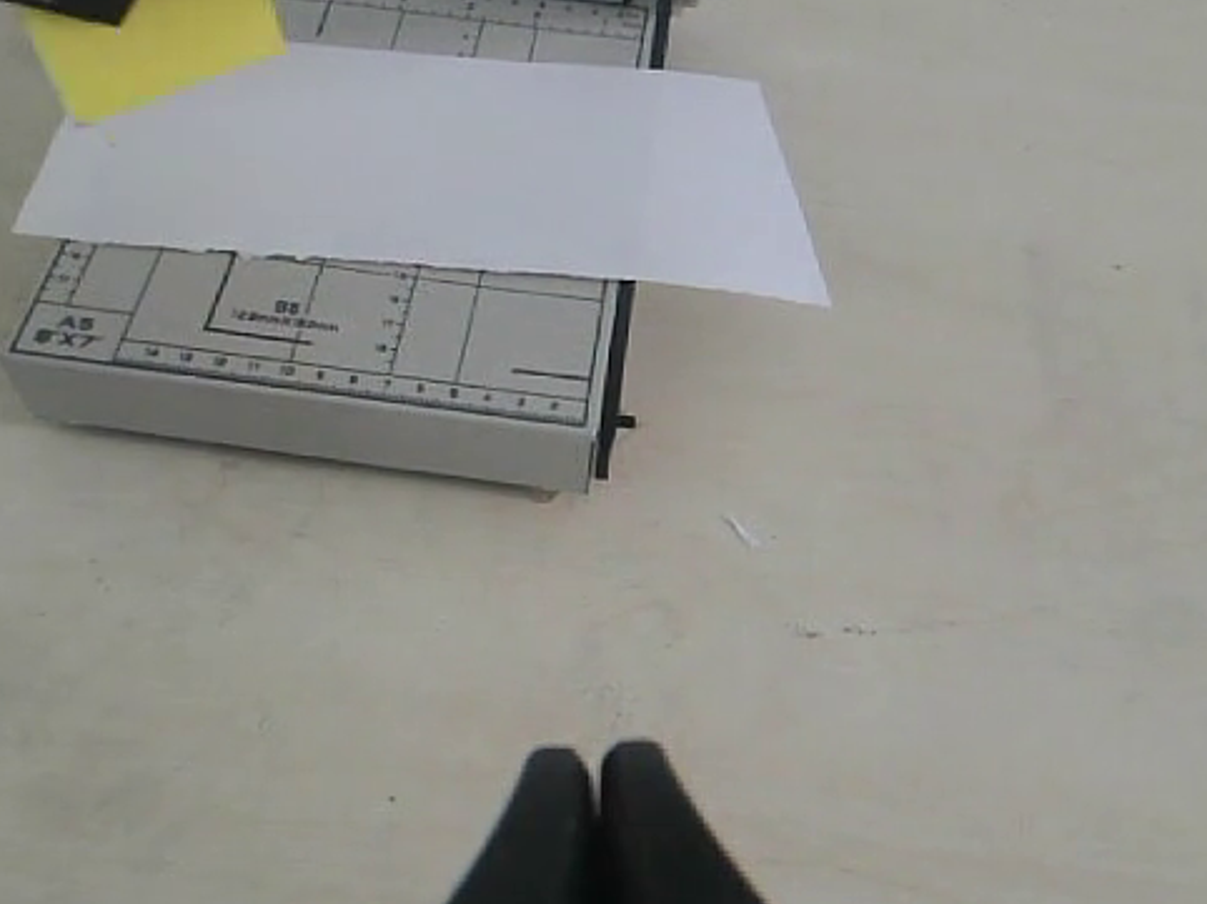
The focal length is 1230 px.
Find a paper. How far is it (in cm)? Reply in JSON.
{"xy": [331, 154], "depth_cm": 42.2}
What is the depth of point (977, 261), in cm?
46.1
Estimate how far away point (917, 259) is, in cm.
46.1
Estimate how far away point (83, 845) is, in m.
0.326
